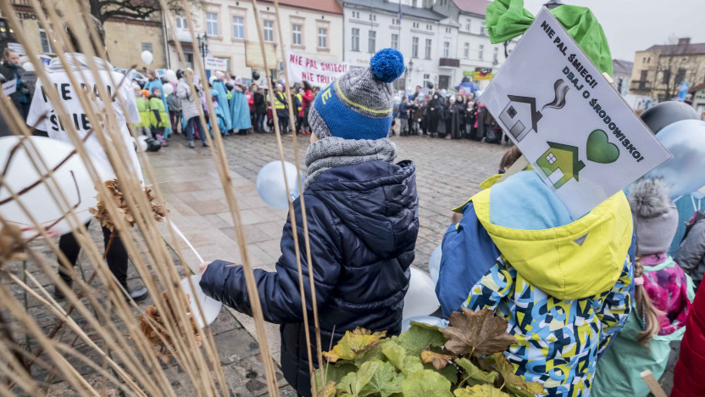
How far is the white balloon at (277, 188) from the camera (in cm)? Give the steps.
Edges: (277, 160), (277, 208)
Actual span ≈ 29.4 cm
Apparent span = 208 - 160 = 48 px
Focal length ≈ 450 px
Depth = focal length * actual span / apparent span = 450 * 29.4 / 48 = 275.6 cm
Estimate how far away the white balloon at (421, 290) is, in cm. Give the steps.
Edges: (410, 266), (405, 320)
Actual span ≈ 30.7 cm
Apparent span = sqrt((410 - 405)^2 + (320 - 266)^2) = 54 px
Depth = focal length * actual span / apparent span = 450 * 30.7 / 54 = 255.8 cm
